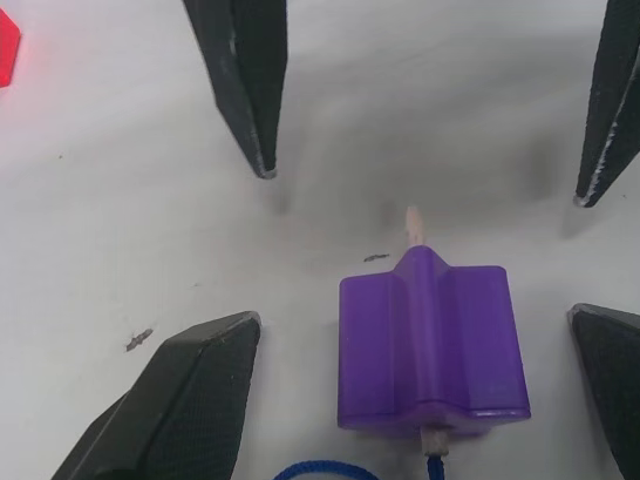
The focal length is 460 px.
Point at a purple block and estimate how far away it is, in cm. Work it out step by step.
Pixel: (430, 349)
Endpoints: (340, 340), (516, 340)
Apparent size = 516 - 340 = 176 px
Real size: about 3.1 cm
Distance from the camera = focal length * real size / apparent size = 460 * 3.1 / 176 = 8.1 cm
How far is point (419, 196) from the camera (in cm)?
12.2
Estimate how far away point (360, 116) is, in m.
0.137
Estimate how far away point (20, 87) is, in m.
0.171
